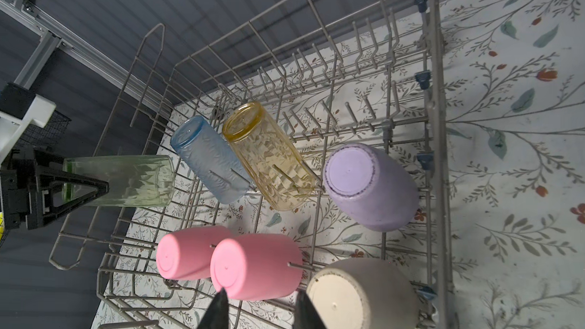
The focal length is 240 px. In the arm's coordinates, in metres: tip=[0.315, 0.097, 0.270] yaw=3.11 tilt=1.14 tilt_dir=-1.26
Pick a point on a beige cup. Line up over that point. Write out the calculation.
Beige cup: pixel (363, 296)
Spot straight below the gripper: (356, 317)
Offset right in the image ≈ 0.008 m
Offset up in the image ≈ 0.012 m
Image right, in the arm's axes = (cos(yaw), sin(yaw)) = (cos(3.11), sin(3.11)) = (-1.000, 0.032)
Image up, in the arm's axes = (-sin(yaw), cos(yaw)) = (-0.032, -1.000)
Move = offset right × image right + offset up × image up = 0.008 × (-1.000, 0.032) + 0.012 × (-0.032, -1.000) = (-0.008, -0.012) m
Target = tip + move = (0.315, 0.097) + (-0.008, -0.012) = (0.307, 0.085) m
Length of the move = √((-0.008)² + (-0.012)²) = 0.014 m
Lined up before the move (within 0.02 m)? 0.014 < 0.02, so yes
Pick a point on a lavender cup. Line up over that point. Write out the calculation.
Lavender cup: pixel (370, 185)
Spot straight below the gripper: (356, 317)
Offset right in the image ≈ 0.030 m
Offset up in the image ≈ 0.090 m
Image right, in the arm's axes = (cos(yaw), sin(yaw)) = (cos(3.11), sin(3.11)) = (-1.000, 0.032)
Image up, in the arm's axes = (-sin(yaw), cos(yaw)) = (-0.032, -1.000)
Move = offset right × image right + offset up × image up = 0.030 × (-1.000, 0.032) + 0.090 × (-0.032, -1.000) = (-0.033, -0.089) m
Target = tip + move = (0.315, 0.097) + (-0.033, -0.089) = (0.282, 0.008) m
Length of the move = √((-0.033)² + (-0.089)²) = 0.095 m
Lined up before the move (within 0.02 m)? 0.095 ≥ 0.02, so no
